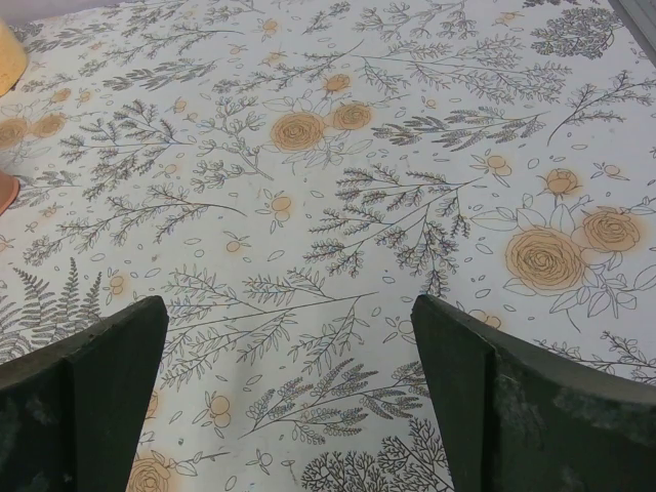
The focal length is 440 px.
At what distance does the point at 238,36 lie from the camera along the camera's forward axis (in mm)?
394

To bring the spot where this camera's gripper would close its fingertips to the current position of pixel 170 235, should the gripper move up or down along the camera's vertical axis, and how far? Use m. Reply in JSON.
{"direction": "up", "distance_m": 0.027}

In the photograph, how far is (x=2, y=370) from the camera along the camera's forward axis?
0.264 ft

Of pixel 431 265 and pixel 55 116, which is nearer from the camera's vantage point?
pixel 431 265

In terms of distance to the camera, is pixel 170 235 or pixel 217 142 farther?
pixel 217 142

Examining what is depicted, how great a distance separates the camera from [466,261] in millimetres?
255

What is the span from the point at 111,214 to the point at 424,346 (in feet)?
0.820

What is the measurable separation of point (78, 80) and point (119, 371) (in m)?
0.384

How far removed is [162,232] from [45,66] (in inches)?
10.44

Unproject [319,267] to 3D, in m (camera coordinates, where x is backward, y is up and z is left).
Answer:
(-0.263, -0.012, 0.006)

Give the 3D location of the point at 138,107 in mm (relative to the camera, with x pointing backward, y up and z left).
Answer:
(-360, 117, 159)

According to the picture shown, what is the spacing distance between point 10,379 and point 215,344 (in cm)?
17.4

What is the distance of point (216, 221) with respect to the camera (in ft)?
0.947

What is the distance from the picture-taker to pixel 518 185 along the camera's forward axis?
0.278 meters

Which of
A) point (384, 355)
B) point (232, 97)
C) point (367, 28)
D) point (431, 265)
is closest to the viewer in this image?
point (384, 355)

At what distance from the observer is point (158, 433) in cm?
22.2

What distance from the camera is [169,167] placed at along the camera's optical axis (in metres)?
0.319

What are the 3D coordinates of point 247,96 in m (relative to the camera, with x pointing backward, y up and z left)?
(-0.350, 0.119, 0.064)

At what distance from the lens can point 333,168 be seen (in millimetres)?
302

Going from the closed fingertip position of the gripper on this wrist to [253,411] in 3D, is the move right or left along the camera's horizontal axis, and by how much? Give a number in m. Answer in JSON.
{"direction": "left", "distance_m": 0.025}

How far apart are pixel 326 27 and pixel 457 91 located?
0.136 m

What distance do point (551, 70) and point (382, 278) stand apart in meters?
0.203

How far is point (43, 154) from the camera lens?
1.129 feet

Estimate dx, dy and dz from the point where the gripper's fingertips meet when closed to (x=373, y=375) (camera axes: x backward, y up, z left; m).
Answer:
(-0.079, -0.046, -0.036)

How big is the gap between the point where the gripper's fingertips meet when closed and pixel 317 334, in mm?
98

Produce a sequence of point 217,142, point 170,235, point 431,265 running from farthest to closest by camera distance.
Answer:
point 217,142 > point 170,235 > point 431,265

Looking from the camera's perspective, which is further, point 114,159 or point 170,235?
point 114,159
